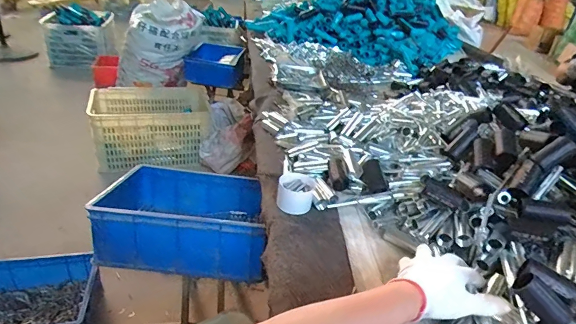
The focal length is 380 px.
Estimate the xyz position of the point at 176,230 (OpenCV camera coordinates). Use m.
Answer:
(-0.238, 0.146, 0.815)

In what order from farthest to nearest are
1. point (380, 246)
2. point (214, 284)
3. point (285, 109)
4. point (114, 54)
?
point (114, 54) → point (214, 284) → point (285, 109) → point (380, 246)

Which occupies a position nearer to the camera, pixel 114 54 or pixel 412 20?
pixel 412 20

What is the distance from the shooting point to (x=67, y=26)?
88.75 inches

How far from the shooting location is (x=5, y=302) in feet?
3.516

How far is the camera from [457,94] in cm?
95.0

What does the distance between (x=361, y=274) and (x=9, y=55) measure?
2581 millimetres

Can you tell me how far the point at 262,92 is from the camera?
119.7 cm

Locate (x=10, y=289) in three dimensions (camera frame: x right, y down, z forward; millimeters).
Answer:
(-790, 364, 1084)

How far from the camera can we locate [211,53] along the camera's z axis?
2361mm

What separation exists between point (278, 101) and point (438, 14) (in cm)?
130.4

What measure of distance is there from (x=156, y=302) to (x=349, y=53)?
4.013 ft

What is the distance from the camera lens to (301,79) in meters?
1.310

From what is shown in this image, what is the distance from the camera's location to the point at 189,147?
172.7cm

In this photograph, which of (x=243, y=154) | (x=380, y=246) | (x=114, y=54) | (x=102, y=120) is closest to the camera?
(x=380, y=246)

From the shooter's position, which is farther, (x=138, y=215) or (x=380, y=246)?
(x=138, y=215)

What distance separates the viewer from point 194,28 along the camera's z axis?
1983 millimetres

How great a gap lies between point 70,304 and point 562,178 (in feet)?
4.068

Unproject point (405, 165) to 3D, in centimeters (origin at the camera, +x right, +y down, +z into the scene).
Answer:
(23.3, 0.6, 75.1)

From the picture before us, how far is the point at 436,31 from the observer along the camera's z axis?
6.600ft

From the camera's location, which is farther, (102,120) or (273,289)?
(102,120)

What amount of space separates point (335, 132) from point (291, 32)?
3.318 ft

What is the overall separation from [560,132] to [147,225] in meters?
0.806
